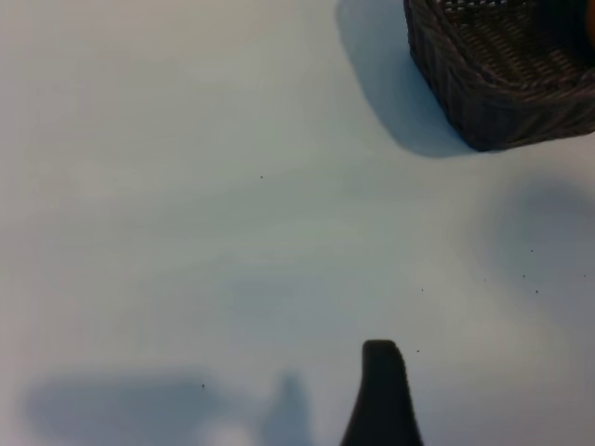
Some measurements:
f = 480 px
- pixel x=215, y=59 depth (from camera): 482 millimeters.
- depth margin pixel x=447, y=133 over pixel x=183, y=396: 128 millimeters.
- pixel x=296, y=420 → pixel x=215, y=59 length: 345 millimeters.
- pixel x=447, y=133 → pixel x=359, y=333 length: 207 millimeters.
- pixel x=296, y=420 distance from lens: 300 millimeters.
